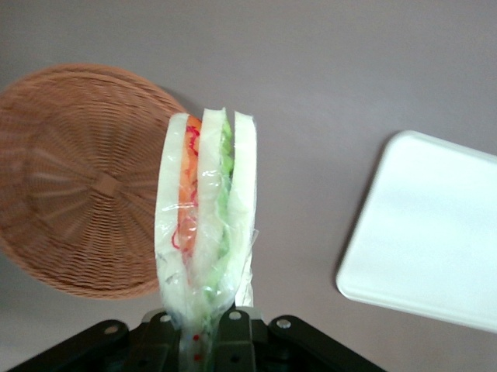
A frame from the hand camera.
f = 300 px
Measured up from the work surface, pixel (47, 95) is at 41mm.
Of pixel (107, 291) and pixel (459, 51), pixel (459, 51) is lower.
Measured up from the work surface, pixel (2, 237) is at 51mm.
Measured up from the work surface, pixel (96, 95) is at 25mm.
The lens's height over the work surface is 418mm.
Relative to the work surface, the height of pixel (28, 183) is 16mm.
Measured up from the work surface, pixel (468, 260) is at 0mm.
